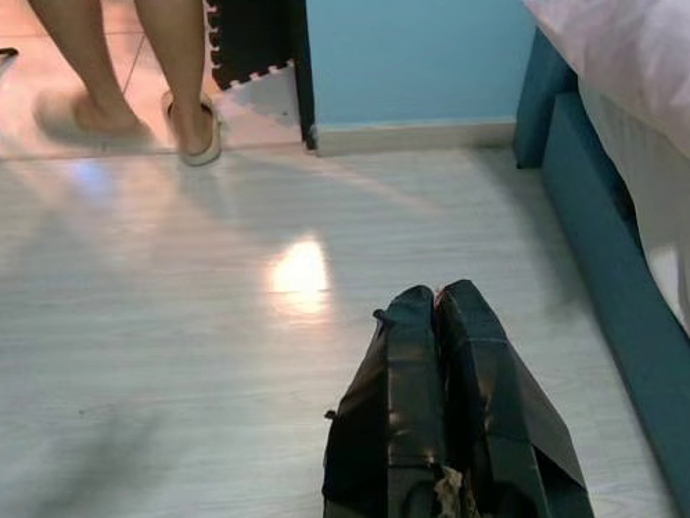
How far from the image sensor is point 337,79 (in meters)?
1.010

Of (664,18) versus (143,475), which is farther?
(143,475)

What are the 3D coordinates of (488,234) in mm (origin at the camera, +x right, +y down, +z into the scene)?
(250, -42, 977)

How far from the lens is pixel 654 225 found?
0.639 metres

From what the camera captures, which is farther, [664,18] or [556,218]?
[556,218]

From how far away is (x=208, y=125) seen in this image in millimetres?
1104

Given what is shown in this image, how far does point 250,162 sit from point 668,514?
2.886 feet

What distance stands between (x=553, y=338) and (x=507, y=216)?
0.248 metres

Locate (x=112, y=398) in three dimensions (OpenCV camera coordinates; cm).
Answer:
(-32.8, 19.8, 84.4)

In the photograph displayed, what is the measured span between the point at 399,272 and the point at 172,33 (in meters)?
0.532

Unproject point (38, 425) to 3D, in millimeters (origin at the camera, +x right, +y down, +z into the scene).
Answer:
(-424, 231, 831)

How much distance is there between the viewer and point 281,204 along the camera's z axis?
1.045 metres

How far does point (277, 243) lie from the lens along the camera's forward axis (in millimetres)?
987

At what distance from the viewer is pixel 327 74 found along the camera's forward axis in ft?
3.279

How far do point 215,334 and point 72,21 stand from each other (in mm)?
575

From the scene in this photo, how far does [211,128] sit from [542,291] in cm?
67.9

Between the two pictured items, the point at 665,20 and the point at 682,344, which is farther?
the point at 682,344

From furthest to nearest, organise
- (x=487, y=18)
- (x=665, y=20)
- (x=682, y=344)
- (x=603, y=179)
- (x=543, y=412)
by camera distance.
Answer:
(x=487, y=18) → (x=603, y=179) → (x=682, y=344) → (x=665, y=20) → (x=543, y=412)

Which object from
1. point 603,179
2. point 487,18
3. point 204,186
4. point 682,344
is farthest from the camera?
point 204,186

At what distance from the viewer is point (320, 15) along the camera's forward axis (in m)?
0.920

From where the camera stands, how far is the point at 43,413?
0.841 metres

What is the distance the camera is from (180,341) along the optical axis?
884mm

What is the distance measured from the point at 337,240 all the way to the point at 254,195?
7.48 inches
